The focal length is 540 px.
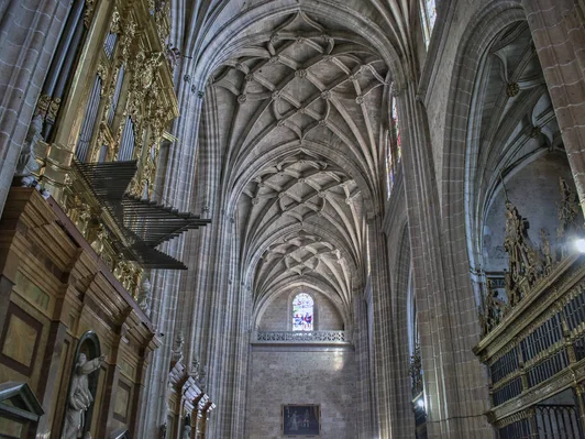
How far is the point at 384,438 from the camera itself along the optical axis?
16930 mm

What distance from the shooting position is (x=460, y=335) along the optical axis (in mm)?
9608

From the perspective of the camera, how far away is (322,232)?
25.6 m

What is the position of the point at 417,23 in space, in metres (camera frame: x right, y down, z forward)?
(3.00, -4.71, 12.87)

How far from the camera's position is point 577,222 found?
6.21 m

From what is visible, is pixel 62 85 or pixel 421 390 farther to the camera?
pixel 421 390

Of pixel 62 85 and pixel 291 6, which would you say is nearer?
pixel 62 85

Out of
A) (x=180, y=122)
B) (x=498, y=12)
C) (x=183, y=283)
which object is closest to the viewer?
(x=498, y=12)

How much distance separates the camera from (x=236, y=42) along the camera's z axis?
14325 millimetres

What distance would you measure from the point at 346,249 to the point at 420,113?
44.1ft

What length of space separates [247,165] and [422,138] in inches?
358

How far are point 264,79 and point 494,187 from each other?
356 inches

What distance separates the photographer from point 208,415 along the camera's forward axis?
48.6 feet

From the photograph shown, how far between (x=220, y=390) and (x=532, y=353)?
12.5 metres

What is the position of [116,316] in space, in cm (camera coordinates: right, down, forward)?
(-209, 115, 637)

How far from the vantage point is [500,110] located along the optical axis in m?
11.0

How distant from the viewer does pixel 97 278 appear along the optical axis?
558 cm

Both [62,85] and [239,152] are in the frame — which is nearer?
[62,85]

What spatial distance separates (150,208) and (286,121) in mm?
13398

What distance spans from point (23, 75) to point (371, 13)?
11.3 m

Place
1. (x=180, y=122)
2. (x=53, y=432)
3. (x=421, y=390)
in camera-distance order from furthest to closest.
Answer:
1. (x=421, y=390)
2. (x=180, y=122)
3. (x=53, y=432)

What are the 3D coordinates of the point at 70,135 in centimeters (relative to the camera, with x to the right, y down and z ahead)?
(-225, -85, 546)

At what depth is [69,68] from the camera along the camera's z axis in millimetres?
5731
